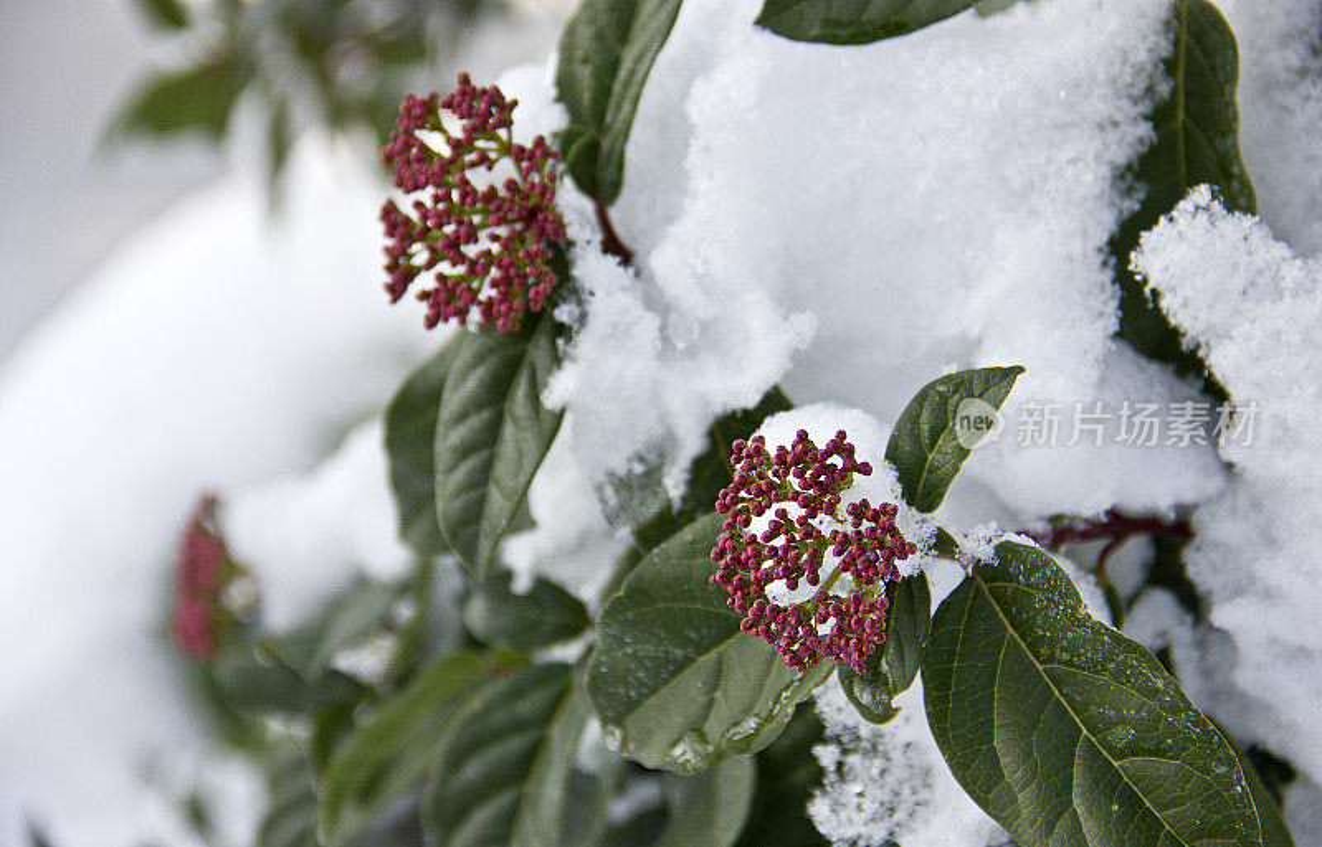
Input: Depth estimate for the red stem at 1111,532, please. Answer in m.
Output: It's about 0.345 m away.
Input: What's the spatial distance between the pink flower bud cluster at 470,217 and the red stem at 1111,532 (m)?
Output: Somewhere around 0.175 m.
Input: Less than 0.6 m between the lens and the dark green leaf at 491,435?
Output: yes
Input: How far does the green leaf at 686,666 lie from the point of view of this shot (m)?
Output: Maybe 0.314 m.
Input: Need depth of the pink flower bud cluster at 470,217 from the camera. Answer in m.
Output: Looks like 0.332 m.
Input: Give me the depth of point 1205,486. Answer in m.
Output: Approximately 0.338 m.
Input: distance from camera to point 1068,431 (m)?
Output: Roughly 0.330 m.
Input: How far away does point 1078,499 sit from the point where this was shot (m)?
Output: Maybe 0.333 m.
